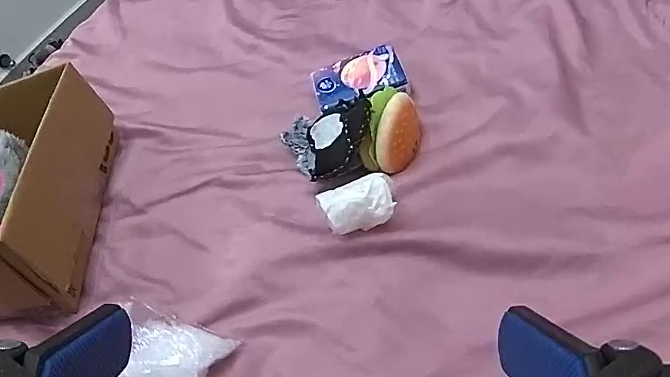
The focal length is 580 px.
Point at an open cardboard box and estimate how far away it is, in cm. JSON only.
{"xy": [66, 203], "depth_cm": 42.1}
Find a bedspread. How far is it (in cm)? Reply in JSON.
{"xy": [528, 126], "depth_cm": 38.9}
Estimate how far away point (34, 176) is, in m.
0.391
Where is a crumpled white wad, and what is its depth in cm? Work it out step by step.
Location: (359, 203)
Opposite edges: (326, 218), (392, 193)
Size in pixels = √((392 - 326)² + (218 - 193)²) = 71 px
Actual size ≈ 4.3 cm
Distance = focal length · actual size / size in pixels = 580 · 4.3 / 71 = 35.1 cm
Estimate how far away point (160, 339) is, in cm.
33.6
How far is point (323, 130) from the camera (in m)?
0.402
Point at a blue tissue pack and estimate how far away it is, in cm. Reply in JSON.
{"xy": [359, 75], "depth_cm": 45.6}
